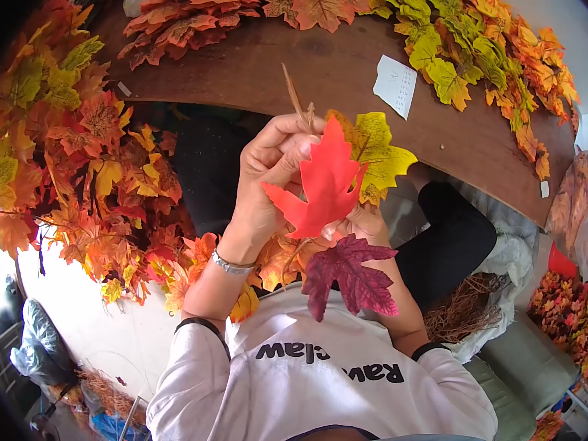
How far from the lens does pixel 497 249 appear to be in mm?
478

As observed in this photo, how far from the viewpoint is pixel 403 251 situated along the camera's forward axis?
1.449ft

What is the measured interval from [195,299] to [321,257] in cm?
20.0

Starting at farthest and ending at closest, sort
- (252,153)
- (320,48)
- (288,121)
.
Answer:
(320,48) > (252,153) > (288,121)

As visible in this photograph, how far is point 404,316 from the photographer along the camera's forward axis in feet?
1.028

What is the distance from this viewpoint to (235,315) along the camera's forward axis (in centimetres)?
36.8

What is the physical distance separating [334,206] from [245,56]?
0.882ft

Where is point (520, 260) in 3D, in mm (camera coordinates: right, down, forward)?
(698, 126, 424)

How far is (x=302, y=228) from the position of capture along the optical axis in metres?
0.182

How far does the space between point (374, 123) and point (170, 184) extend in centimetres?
36.5

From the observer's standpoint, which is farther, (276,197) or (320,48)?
(320,48)

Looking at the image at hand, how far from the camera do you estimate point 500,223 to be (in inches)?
19.27

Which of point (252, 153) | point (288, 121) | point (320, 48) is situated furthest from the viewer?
point (320, 48)

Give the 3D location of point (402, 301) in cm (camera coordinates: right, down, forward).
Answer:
(16.5, 12.5, 30.5)

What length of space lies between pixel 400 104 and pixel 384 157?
0.161m

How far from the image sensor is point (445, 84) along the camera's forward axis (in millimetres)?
268

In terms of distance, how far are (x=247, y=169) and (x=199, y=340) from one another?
0.712ft

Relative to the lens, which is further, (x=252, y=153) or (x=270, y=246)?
(x=270, y=246)

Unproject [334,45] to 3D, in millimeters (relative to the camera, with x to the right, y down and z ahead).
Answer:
(55, -269, 267)

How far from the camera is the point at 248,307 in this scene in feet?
1.208

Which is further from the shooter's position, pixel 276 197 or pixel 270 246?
pixel 270 246

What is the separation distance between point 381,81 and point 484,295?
0.949 meters

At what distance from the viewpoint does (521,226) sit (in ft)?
1.552
